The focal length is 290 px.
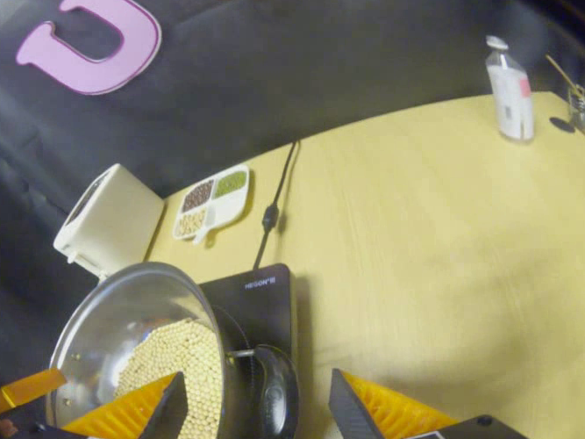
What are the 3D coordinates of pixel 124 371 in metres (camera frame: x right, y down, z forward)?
(-0.194, 0.197, 0.239)

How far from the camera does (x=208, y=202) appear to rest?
0.506m

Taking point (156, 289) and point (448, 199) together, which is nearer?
point (156, 289)

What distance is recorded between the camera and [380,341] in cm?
22.6

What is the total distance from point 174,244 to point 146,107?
1.014 feet

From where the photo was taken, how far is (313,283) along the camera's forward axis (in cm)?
30.5

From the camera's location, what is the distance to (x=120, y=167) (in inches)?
20.20

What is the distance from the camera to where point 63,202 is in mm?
595

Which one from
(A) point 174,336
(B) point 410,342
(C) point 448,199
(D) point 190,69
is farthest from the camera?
(D) point 190,69

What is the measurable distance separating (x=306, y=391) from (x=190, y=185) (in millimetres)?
525

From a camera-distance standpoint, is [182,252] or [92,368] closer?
[92,368]

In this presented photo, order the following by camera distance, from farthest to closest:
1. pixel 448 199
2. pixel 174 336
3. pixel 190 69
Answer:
1. pixel 190 69
2. pixel 448 199
3. pixel 174 336

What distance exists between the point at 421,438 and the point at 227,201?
0.460m

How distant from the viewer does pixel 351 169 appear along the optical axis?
41.8 cm

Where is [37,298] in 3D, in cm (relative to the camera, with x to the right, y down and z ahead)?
(-67.9, 20.7, 49.1)

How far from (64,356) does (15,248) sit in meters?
0.544

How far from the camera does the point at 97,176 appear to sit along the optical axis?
55.5cm

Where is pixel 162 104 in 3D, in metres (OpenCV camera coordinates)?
(-0.226, -0.254, 0.443)

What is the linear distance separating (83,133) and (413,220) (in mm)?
639

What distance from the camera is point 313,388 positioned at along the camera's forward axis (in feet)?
0.710

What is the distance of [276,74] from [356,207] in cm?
28.2

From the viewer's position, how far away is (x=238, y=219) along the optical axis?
1.480ft

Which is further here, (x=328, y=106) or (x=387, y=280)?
(x=328, y=106)
